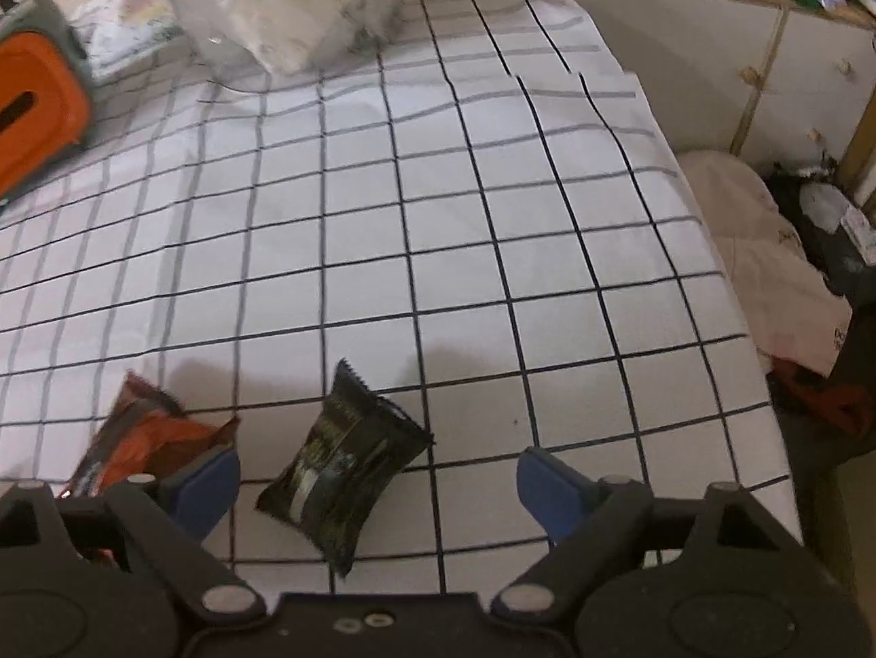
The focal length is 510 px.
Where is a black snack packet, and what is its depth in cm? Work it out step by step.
Pixel: (344, 472)
Edges: (301, 533), (388, 399)
Apparent size = √((388 - 301)² + (533 - 399)²) = 160 px
True size ≈ 6.5 cm
Depth = focal length · true size / apparent size = 510 · 6.5 / 160 = 20.7 cm
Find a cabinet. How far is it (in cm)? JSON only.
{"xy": [731, 43], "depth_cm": 39.7}
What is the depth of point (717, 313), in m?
0.22
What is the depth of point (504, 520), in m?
0.20
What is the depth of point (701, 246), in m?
0.24
